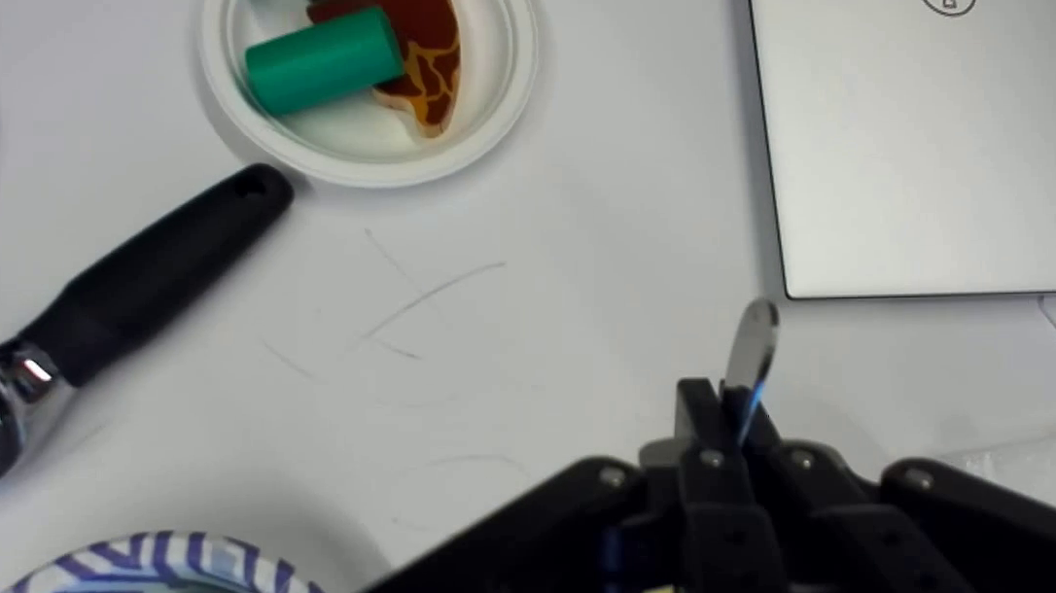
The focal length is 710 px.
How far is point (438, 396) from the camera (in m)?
0.324
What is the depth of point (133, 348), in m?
0.290
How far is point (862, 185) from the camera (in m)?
0.370
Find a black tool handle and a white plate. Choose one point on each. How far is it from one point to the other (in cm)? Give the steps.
Black tool handle: pixel (122, 300), depth: about 28.3 cm
White plate: pixel (350, 143), depth: about 33.3 cm
Difference in the image plane: about 10.7 cm
Depth difference = 33.3 - 28.3 = 5.0 cm
Straight-line distance = sqrt(difference in the image plane^2 + depth difference^2) = sqrt(10.7^2 + 5.0^2) = 11.8 cm
